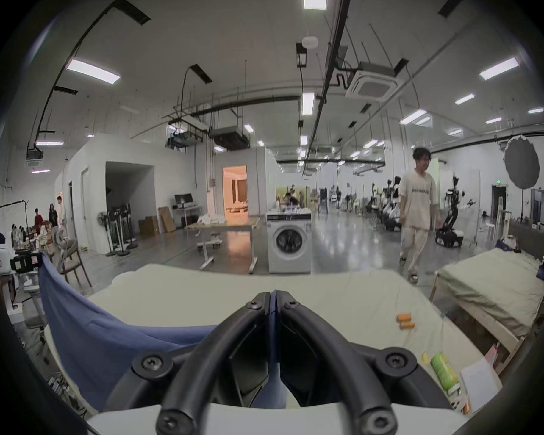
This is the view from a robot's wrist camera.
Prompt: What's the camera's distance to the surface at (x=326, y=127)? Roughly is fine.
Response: 849 centimetres

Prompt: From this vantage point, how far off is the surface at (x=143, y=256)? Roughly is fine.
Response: 293 centimetres

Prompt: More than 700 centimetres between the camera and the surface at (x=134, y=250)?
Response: no

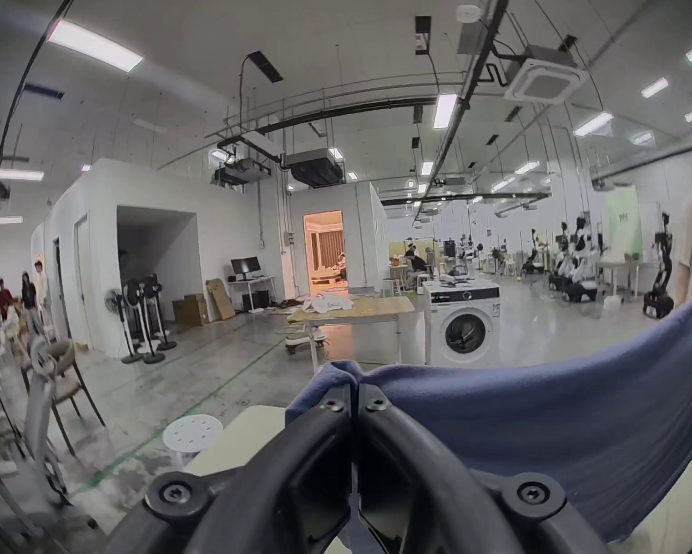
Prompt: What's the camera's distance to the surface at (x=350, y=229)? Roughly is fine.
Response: 702 centimetres

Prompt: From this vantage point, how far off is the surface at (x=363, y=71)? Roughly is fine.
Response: 466 centimetres

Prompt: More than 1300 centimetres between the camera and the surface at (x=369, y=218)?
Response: no

